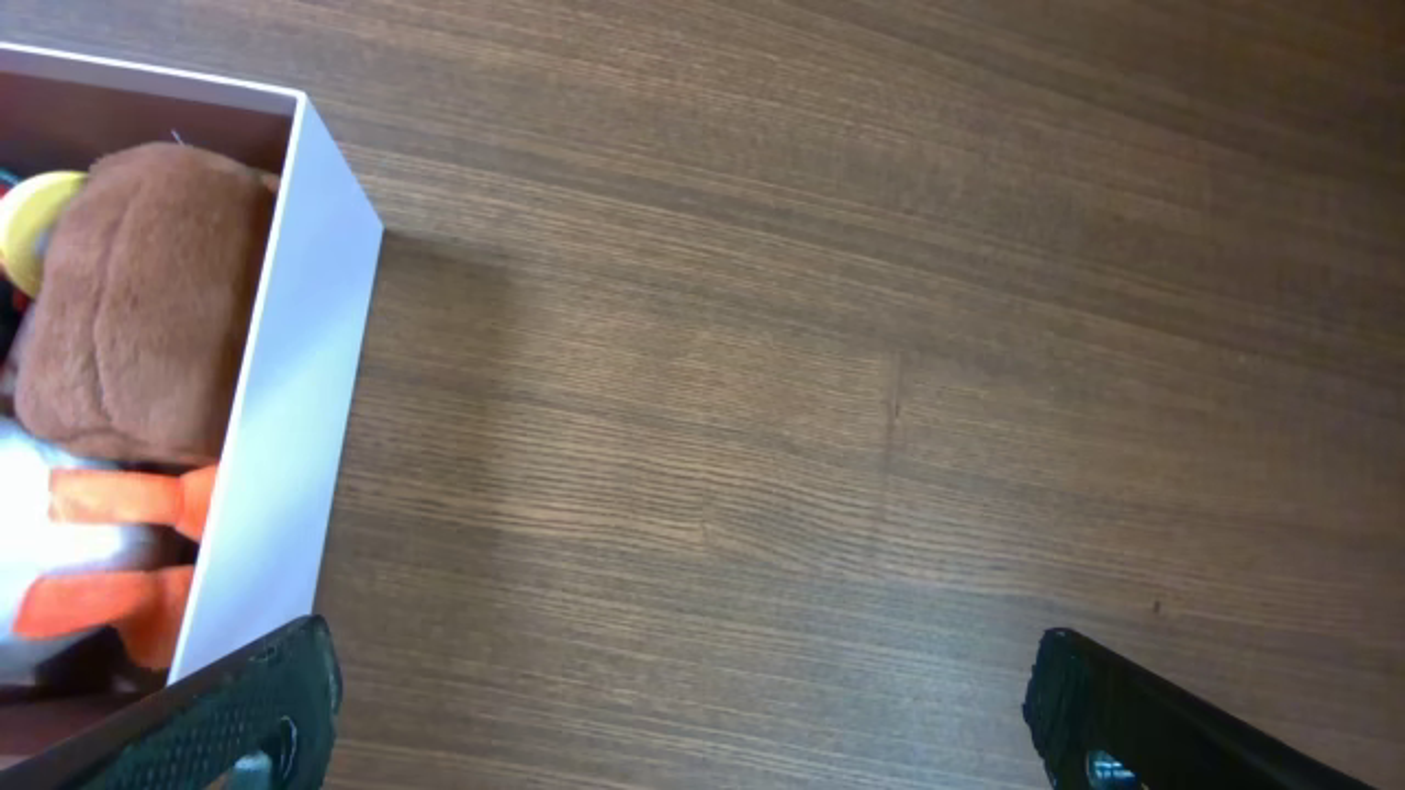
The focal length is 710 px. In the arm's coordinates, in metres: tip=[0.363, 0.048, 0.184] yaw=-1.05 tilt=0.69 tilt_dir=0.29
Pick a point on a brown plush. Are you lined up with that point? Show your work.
Brown plush: pixel (139, 314)
Where the gripper would land if lowered straight down: (605, 596)
Offset right in the image ≈ -0.140 m
Offset up in the image ≈ 0.079 m
Image right, in the arm's axes = (cos(yaw), sin(yaw)) = (cos(-1.05), sin(-1.05)) = (0.498, -0.867)
Image up, in the arm's axes = (-sin(yaw), cos(yaw)) = (0.867, 0.498)
Move = offset right · image right + offset up · image up = -0.140 · (0.498, -0.867) + 0.079 · (0.867, 0.498) = (-0.001, 0.161) m
Goal = tip + move = (0.363, 0.048) + (-0.001, 0.161) = (0.362, 0.209) m
Length of the move = √((-0.001)² + 0.161²) = 0.161 m
Lined up (within 0.02 m)? 0.161 ≥ 0.02, so no
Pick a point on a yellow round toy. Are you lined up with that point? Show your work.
Yellow round toy: pixel (31, 205)
Where the gripper would land if lowered straight down: (605, 596)
Offset right in the image ≈ -0.199 m
Offset up in the image ≈ 0.128 m
Image right, in the arm's axes = (cos(yaw), sin(yaw)) = (cos(-1.05), sin(-1.05)) = (0.498, -0.867)
Image up, in the arm's axes = (-sin(yaw), cos(yaw)) = (0.867, 0.498)
Move = offset right · image right + offset up · image up = -0.199 · (0.498, -0.867) + 0.128 · (0.867, 0.498) = (0.012, 0.236) m
Goal = tip + move = (0.363, 0.048) + (0.012, 0.236) = (0.375, 0.284) m
Length of the move = √(0.012² + 0.236²) = 0.236 m
Lined up (within 0.02 m)? 0.236 ≥ 0.02, so no
